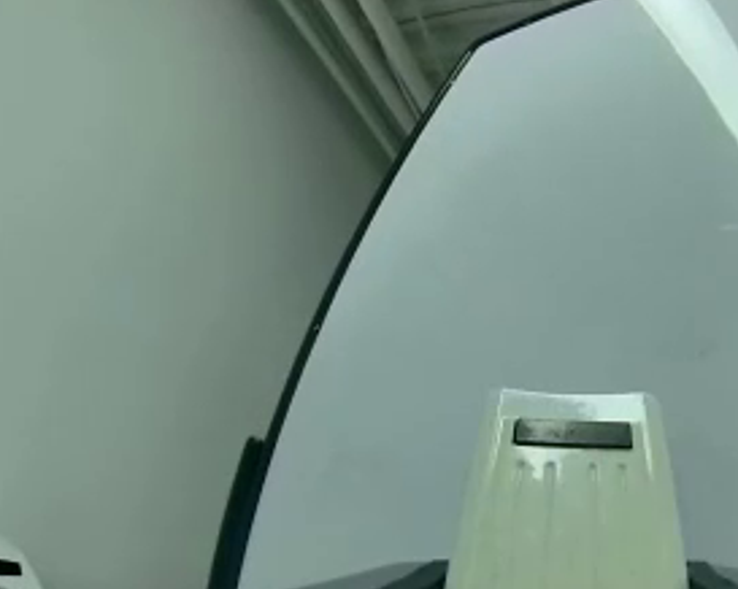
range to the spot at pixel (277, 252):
198 centimeters
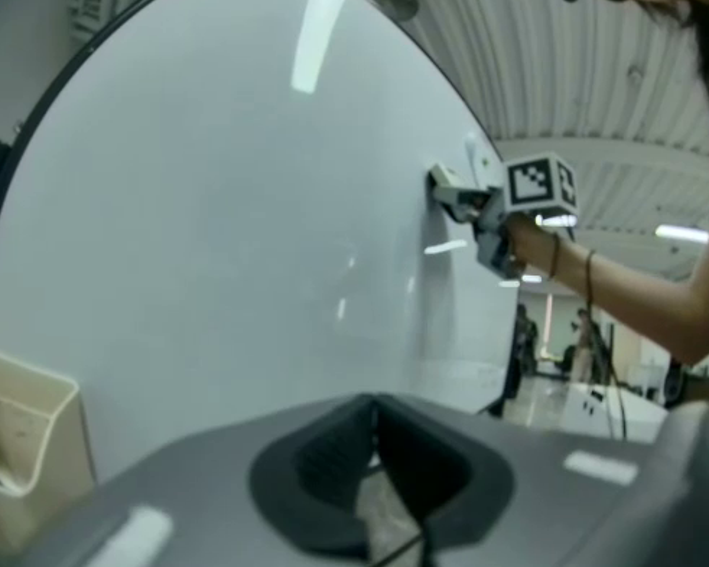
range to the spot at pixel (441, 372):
40 centimeters
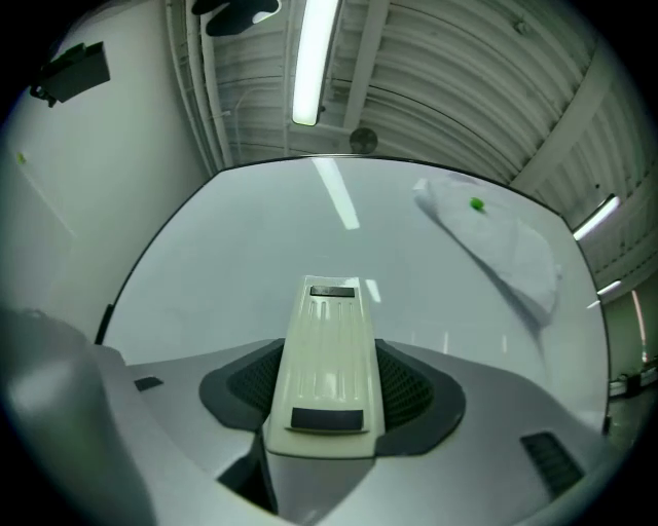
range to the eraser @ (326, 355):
9 centimeters
